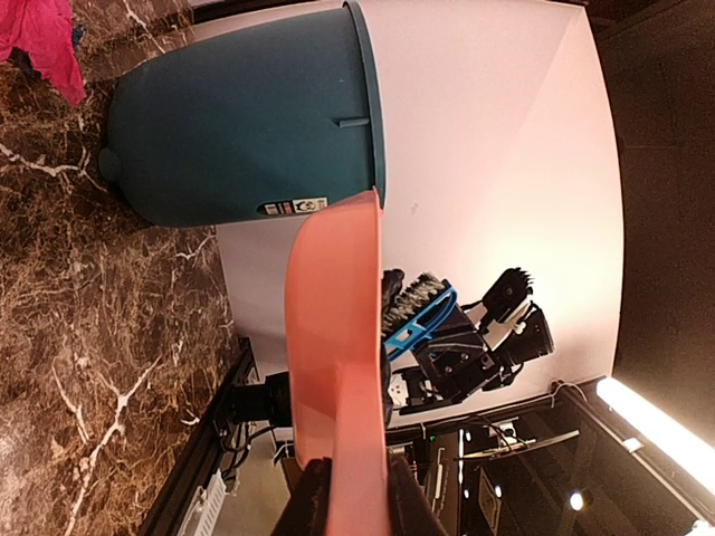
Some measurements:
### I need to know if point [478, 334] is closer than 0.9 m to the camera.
yes

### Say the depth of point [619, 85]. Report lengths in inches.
I'd estimate 90.5 in.

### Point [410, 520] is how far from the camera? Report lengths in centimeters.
Somewhere near 6.2 cm.

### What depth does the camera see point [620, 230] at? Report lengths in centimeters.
Depth: 79.8 cm.

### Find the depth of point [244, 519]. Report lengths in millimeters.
The camera is 523 mm from point [244, 519].

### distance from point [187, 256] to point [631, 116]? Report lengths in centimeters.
Close to 328.0 cm.

